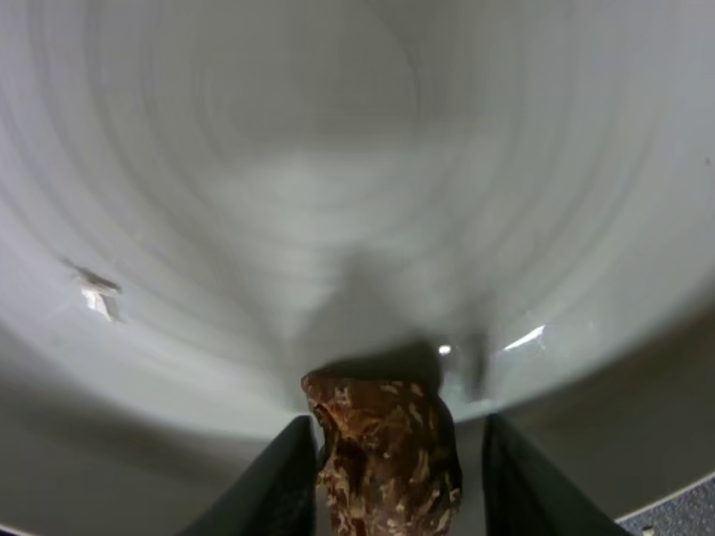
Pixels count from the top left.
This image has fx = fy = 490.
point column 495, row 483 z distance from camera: 0.081 m
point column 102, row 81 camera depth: 0.073 m
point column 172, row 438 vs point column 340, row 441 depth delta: 0.020 m
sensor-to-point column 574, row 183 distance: 0.076 m
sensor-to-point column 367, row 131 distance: 0.074 m
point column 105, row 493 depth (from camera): 0.103 m
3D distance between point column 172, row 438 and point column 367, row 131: 0.079 m
